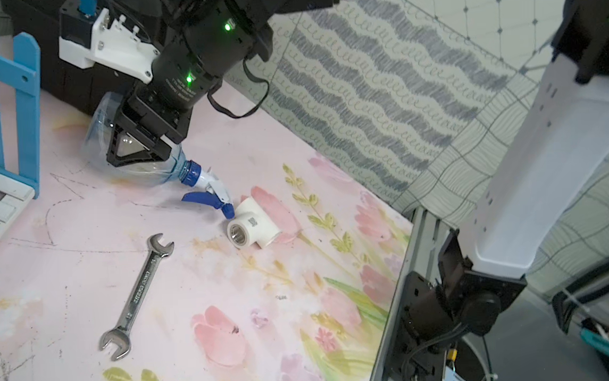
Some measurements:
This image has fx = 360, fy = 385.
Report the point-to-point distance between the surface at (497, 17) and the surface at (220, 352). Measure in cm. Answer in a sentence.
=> The Euclidean distance from the surface at (497, 17) to the surface at (220, 352) measures 61.8 cm.
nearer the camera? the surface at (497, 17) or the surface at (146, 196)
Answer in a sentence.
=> Between the surface at (146, 196) and the surface at (497, 17), the nearer to the camera turns out to be the surface at (146, 196).
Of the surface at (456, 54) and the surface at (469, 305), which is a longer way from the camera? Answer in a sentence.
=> Of the surface at (456, 54) and the surface at (469, 305), the more distant from the viewpoint is the surface at (456, 54).
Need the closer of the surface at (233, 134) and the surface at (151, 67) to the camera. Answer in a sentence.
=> Measured from the camera, the closer of the surface at (233, 134) and the surface at (151, 67) is the surface at (151, 67).
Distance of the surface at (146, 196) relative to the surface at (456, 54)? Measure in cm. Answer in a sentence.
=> The Euclidean distance from the surface at (456, 54) to the surface at (146, 196) measures 55.1 cm.
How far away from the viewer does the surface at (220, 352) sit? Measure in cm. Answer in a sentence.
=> In camera coordinates, the surface at (220, 352) has a depth of 35.0 cm.
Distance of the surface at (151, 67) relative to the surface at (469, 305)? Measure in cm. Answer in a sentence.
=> A string stretched from the surface at (469, 305) to the surface at (151, 67) would measure 41.5 cm.
